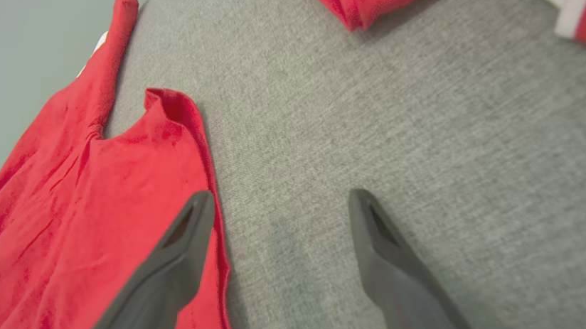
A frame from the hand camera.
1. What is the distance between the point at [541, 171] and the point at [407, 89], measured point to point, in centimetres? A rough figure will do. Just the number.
4
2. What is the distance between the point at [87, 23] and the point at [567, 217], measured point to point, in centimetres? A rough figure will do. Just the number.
72
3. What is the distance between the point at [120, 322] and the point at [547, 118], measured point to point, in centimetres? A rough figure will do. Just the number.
10
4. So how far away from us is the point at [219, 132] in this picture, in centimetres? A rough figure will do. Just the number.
15
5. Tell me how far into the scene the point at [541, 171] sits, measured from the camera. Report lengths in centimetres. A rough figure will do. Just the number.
8
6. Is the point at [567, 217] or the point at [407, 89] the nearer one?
point at [567, 217]
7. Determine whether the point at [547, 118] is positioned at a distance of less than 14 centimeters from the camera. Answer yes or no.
Yes
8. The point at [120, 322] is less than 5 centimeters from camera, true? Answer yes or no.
No
